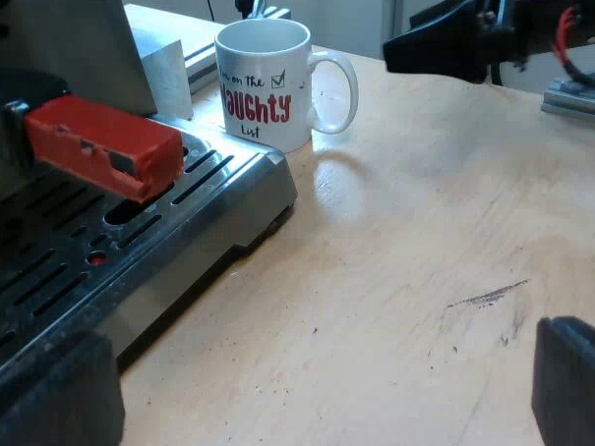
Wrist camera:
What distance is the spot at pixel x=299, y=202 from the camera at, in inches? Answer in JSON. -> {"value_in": 19}
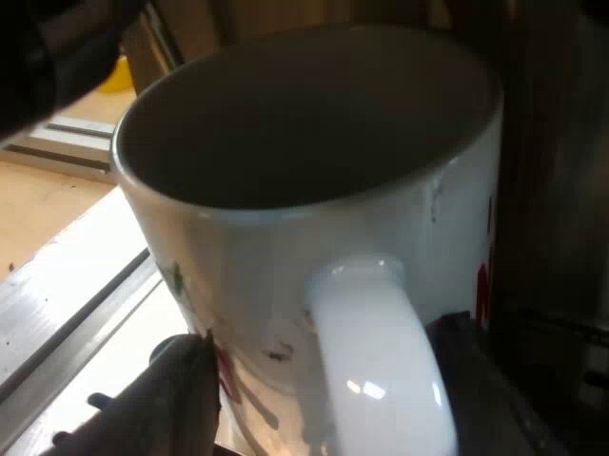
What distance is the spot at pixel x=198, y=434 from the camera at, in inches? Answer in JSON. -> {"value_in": 5}
